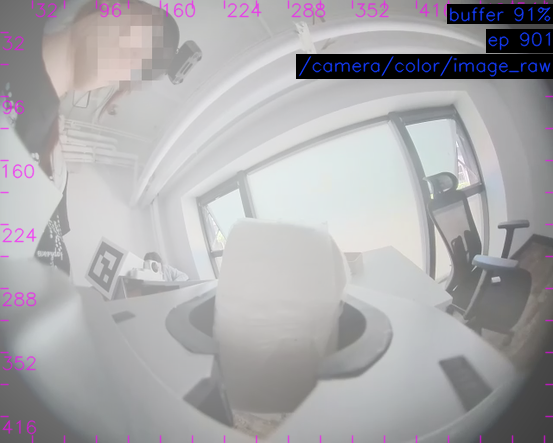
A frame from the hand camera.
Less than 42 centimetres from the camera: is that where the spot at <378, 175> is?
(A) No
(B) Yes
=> (A)
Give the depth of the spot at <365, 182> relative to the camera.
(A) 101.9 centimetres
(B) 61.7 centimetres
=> (A)
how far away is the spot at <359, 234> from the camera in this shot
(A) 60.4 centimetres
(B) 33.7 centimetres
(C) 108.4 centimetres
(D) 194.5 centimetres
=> (C)
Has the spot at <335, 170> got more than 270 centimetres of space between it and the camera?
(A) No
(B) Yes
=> (A)
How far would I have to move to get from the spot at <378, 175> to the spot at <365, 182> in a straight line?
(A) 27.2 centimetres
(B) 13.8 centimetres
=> (B)
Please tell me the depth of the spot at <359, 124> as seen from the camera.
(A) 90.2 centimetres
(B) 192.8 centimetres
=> (A)
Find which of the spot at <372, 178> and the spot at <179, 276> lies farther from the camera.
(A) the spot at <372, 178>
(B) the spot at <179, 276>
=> (B)
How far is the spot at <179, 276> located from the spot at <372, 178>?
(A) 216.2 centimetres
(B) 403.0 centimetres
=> (A)
